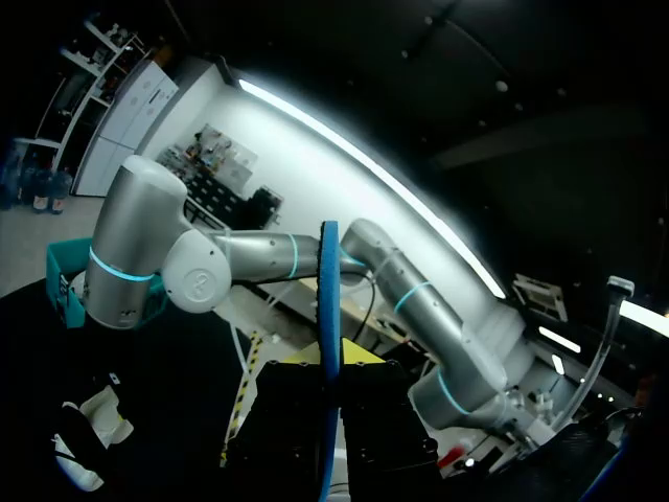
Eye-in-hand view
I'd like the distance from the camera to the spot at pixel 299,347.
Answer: Approx. 2.6m.
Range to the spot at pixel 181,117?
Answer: Approx. 2.3m.
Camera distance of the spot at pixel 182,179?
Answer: Approx. 2.5m.
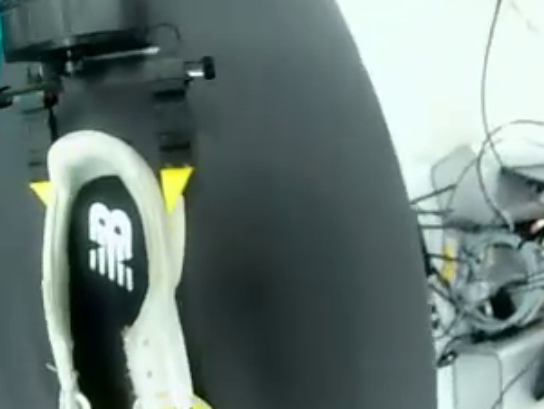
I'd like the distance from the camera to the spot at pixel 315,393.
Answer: Approx. 0.3m.
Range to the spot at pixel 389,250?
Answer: Approx. 0.3m.
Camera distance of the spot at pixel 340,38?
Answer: Approx. 0.4m.
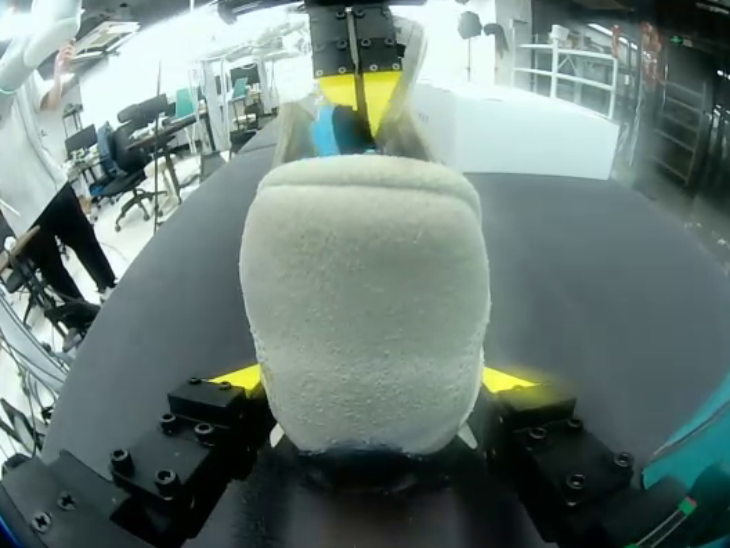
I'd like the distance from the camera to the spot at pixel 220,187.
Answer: Approx. 0.4m.
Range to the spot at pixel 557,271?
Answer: Approx. 0.2m.
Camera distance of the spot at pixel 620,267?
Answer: Approx. 0.2m.
